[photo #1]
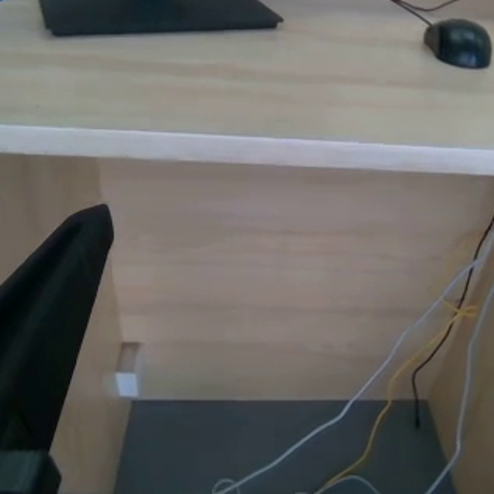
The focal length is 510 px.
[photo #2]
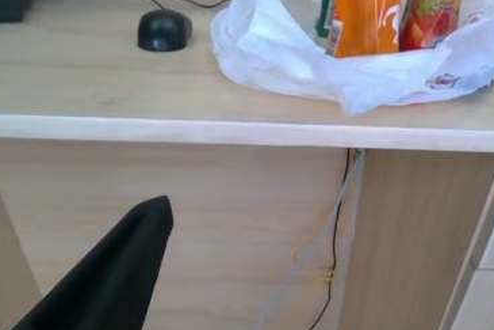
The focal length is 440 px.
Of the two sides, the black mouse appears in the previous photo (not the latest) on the right.
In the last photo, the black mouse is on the left.
